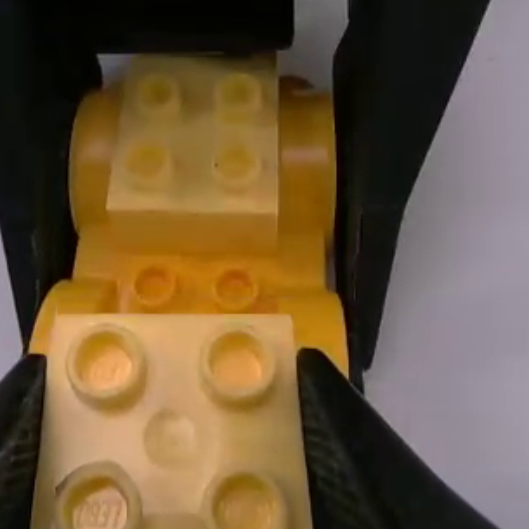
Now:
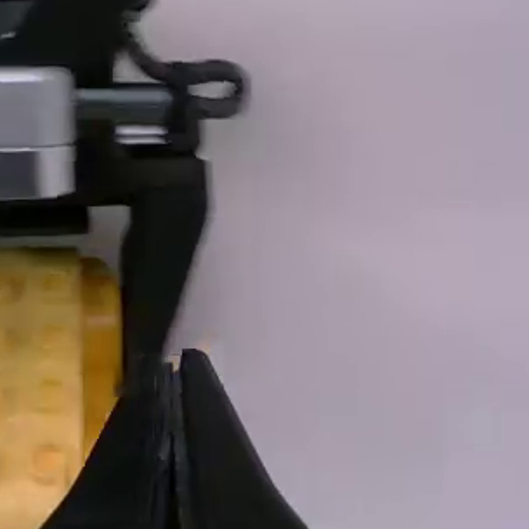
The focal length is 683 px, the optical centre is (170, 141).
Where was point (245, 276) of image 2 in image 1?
[517, 108]
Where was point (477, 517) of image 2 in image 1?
out of view
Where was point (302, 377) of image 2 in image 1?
out of view
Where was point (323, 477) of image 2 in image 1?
out of view
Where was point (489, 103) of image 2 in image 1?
out of view
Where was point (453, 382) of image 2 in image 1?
out of view
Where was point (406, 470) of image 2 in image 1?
out of view
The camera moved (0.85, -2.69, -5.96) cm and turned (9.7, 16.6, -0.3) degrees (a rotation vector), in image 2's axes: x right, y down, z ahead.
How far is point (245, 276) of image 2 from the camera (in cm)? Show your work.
In image 1: (517, 108)
Lens distortion: small
Without the rotation = (517, 108) rotated by (-9.7, -16.6, 0.3) degrees = (295, 224)
Parallax in y = 224 - 276 = -52 px
Pixels from centre = 224 - 141 = 83 px
Depth = (focal length * move down - pixels from centre * move ahead) / parallax = (683 * (-2.69) - 83 * (-5.96)) / (-52) = (-1837.27 - (-494.68)) / (-52) = -1342.59 / (-52) = 25.8 cm
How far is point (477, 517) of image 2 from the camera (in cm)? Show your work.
In image 1: out of view, so can't triangulate
Estimated depth ~ 20.3 cm
